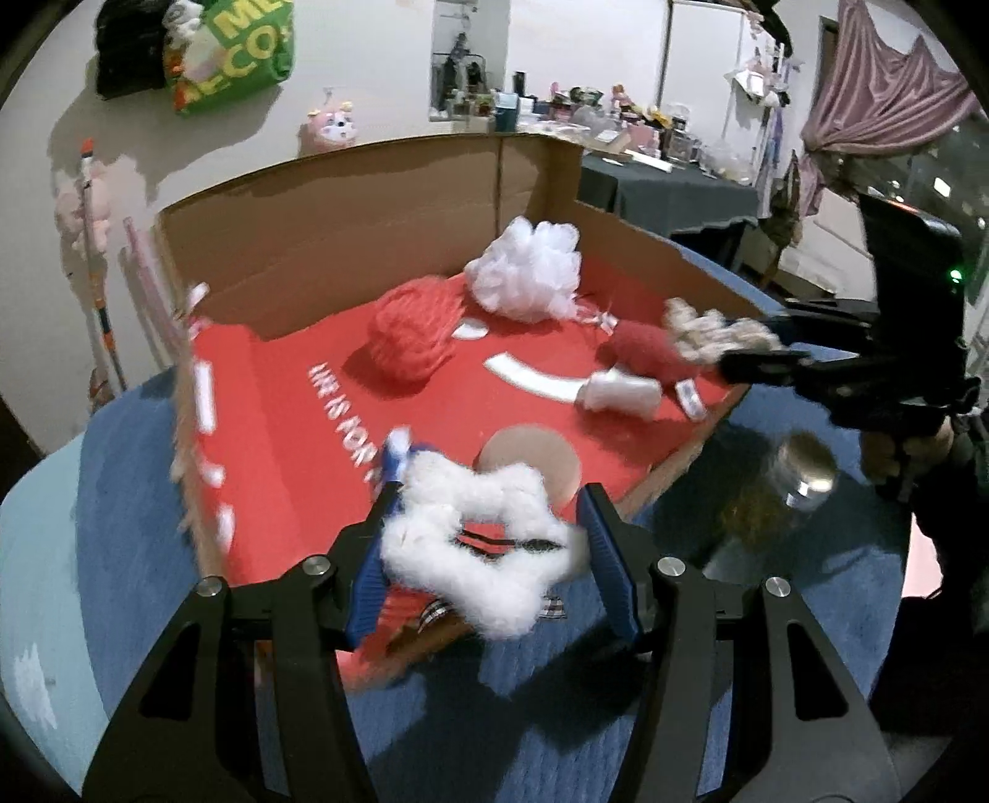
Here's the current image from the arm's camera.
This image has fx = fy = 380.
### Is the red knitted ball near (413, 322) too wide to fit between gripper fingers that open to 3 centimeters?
yes

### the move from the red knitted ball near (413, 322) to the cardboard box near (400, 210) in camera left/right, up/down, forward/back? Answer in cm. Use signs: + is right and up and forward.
-2.7, 10.5, 5.4

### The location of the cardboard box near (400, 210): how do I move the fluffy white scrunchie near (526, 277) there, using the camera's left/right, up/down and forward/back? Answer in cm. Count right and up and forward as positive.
-10.0, 6.1, 0.2

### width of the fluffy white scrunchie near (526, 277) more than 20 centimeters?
no

